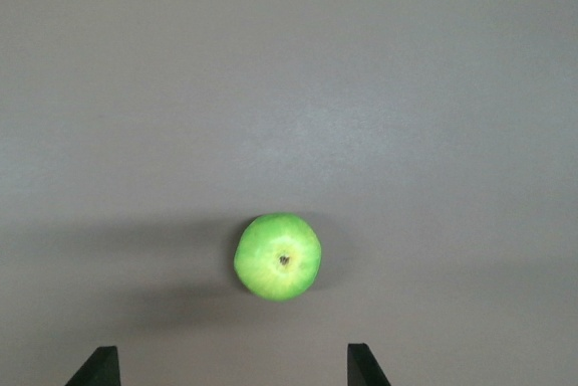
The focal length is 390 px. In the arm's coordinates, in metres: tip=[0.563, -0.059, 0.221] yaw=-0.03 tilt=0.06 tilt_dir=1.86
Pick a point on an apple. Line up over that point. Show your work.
Apple: pixel (278, 256)
Where the gripper would land: (248, 266)
Error right in the image ≈ 0.026 m
Error up in the image ≈ 0.009 m
Image right, in the arm's axes = (cos(yaw), sin(yaw)) = (cos(-0.03), sin(-0.03)) = (1.000, -0.030)
Image up, in the arm's axes = (-sin(yaw), cos(yaw)) = (0.030, 1.000)
Move = error right × image right + error up × image up = 0.026 × (1.000, -0.030) + 0.009 × (0.030, 1.000) = (0.026, 0.008) m
Goal = tip + move = (0.563, -0.059) + (0.026, 0.008) = (0.589, -0.051) m
Distance to move = √(0.026² + 0.008²) = 0.027 m
Already lined up (within 0.02 m)? 0.027 ≥ 0.02, so no
